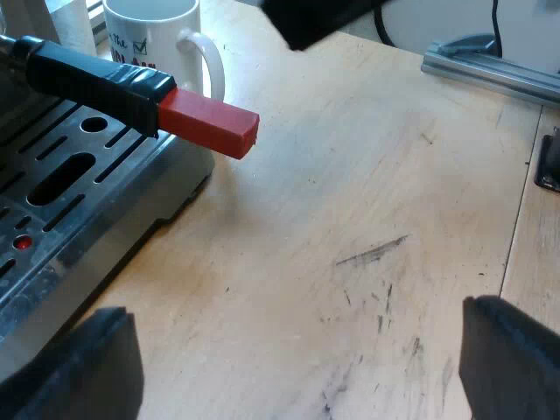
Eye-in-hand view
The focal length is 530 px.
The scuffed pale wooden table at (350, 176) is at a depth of 0.463 m.
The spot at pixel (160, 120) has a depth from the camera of 0.256 m.
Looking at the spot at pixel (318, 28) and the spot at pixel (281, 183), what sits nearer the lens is the spot at pixel (318, 28).
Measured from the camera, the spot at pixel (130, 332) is 0.115 m away.
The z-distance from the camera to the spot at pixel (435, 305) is 0.375 m.
